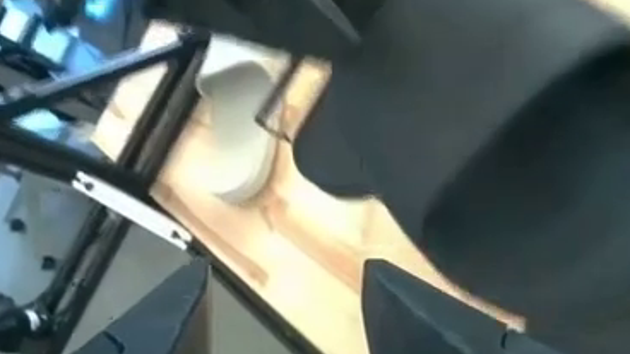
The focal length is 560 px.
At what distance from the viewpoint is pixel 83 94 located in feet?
1.948

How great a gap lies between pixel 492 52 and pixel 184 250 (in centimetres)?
52.5

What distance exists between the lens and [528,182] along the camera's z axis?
201mm

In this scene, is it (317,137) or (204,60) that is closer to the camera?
(317,137)

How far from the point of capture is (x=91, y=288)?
708mm

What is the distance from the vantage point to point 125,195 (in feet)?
2.110

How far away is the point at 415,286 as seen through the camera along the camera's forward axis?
0.309ft

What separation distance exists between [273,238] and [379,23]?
40.0 centimetres

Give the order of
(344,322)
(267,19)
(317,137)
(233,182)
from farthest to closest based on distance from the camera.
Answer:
1. (233,182)
2. (344,322)
3. (317,137)
4. (267,19)

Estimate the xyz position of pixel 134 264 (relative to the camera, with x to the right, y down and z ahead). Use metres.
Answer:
(-0.235, 0.113, 0.699)

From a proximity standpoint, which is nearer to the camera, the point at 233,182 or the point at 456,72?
the point at 456,72

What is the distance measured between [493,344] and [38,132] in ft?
1.980

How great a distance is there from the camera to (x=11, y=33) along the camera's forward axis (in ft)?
7.964

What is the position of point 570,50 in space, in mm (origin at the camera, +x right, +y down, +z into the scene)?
(74, -37, 173)

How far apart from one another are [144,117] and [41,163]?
179 millimetres

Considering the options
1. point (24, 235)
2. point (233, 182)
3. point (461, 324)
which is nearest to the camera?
point (461, 324)

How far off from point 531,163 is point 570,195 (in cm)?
1.7

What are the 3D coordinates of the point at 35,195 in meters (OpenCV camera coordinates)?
(-1.301, 0.087, 2.445)

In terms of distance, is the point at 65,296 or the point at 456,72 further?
the point at 65,296

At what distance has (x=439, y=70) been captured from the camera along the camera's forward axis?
19.2 cm

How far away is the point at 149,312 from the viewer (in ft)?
0.248

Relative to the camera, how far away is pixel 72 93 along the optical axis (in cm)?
58.5

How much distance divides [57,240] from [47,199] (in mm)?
248
